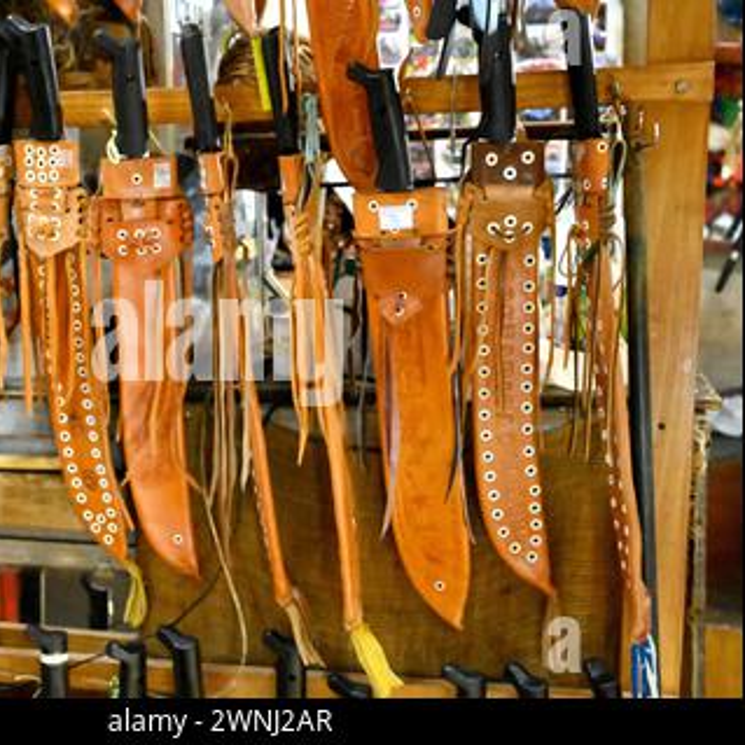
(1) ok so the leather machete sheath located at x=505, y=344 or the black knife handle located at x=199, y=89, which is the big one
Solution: The leather machete sheath
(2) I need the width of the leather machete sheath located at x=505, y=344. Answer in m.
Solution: 0.07 m
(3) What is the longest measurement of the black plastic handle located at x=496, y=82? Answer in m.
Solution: 0.12 m
